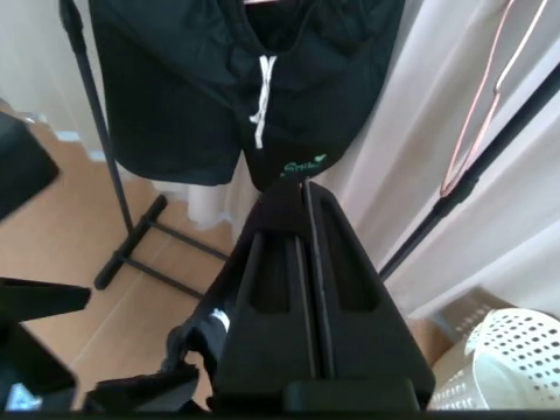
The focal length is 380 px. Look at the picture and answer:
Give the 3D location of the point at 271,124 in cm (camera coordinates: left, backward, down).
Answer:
(1.5, -65.9, -14.7)

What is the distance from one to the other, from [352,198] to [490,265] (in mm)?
377

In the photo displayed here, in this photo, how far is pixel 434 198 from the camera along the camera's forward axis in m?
0.86

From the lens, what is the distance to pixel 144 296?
1.27 m

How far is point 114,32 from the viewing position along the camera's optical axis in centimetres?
46.8

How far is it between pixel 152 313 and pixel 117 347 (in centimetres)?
14.2

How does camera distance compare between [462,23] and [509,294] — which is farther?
[509,294]

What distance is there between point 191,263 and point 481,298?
3.100 feet

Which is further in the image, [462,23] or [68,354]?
[68,354]

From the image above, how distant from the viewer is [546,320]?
3.550 feet

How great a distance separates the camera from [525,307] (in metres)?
1.07

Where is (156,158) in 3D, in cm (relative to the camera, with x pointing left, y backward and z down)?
(21.8, -67.4, -9.2)

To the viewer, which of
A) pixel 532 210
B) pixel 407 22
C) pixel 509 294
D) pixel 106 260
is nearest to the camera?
pixel 407 22

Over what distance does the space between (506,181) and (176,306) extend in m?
1.02

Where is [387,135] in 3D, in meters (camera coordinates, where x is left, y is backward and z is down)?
(-0.230, -0.823, -0.158)

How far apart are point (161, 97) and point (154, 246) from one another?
91.0 centimetres

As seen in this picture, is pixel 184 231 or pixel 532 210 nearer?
pixel 532 210

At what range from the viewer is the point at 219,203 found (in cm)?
137.9

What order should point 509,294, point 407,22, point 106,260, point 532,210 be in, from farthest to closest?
point 106,260 → point 509,294 → point 532,210 → point 407,22

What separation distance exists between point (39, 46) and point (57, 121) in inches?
16.34

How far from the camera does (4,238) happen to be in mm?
1313

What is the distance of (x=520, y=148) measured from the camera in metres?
0.79

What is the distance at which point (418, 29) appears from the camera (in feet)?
2.05
